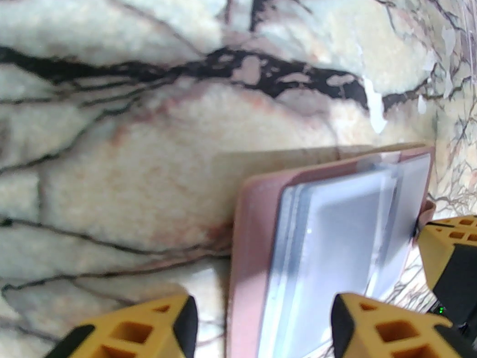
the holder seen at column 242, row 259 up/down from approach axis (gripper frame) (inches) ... up 0.5
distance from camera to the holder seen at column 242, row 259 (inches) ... 3.6
